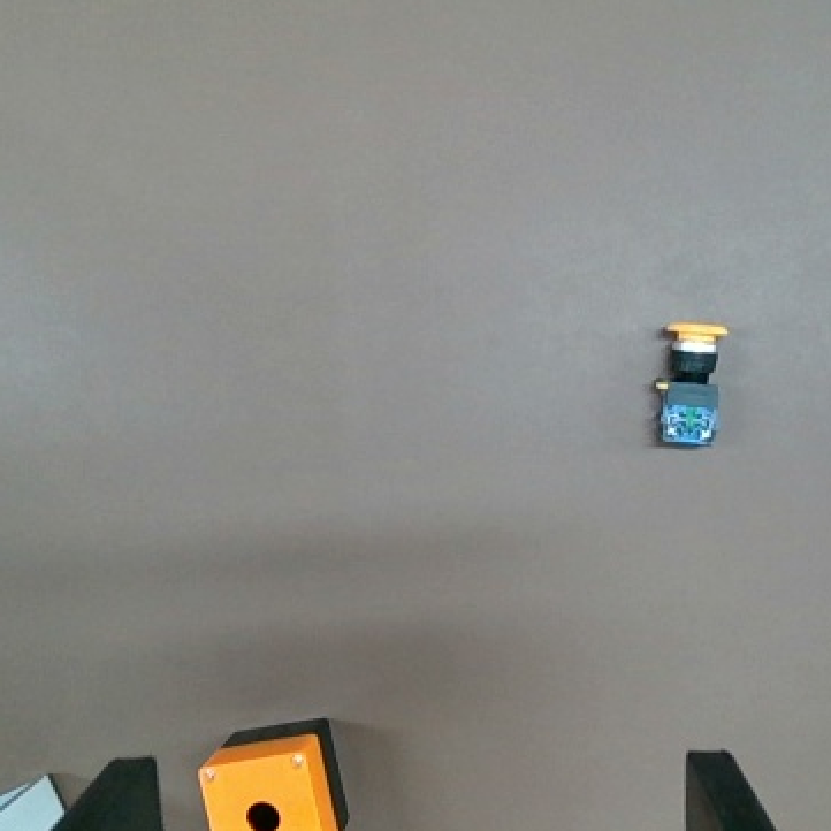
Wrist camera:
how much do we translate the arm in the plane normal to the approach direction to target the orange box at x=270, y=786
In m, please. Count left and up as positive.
[0.119, -0.200]
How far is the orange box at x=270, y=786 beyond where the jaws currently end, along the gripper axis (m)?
0.377
